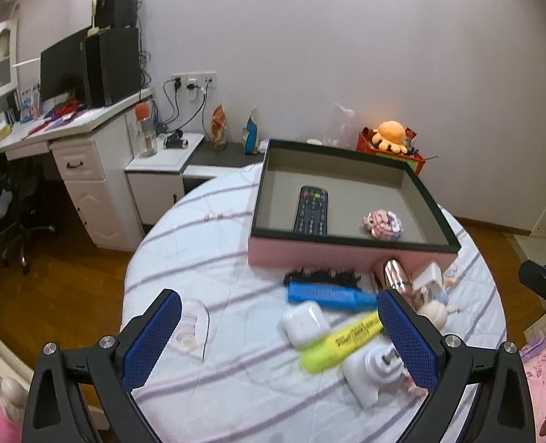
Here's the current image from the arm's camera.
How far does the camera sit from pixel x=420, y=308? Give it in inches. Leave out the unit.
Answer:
8.8
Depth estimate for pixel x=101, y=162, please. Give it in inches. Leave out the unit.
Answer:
29.6
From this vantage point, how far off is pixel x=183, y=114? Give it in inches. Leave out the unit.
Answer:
44.5
